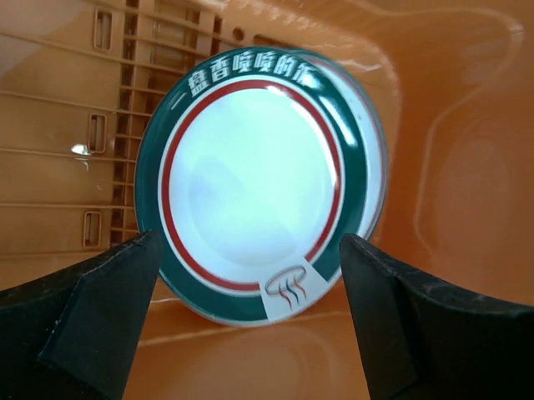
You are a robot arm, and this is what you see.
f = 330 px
From the fingertips, the distance to the green-rimmed white plate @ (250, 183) comes to 0.072 m.
